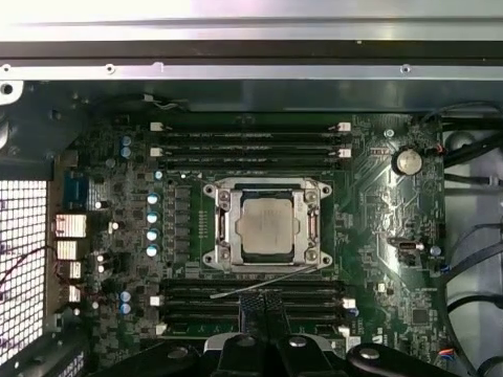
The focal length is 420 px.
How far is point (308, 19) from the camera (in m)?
0.37
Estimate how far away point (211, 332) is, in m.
0.32
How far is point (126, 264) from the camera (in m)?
0.34
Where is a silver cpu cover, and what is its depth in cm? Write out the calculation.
Location: (268, 234)
Endpoints: (216, 225), (319, 225)
Apparent span = 319 − 216 = 103 px
Real span ≈ 8.1 cm
Depth = focal length × real span ÷ apparent span = 420 × 8.1 ÷ 103 = 33.0 cm
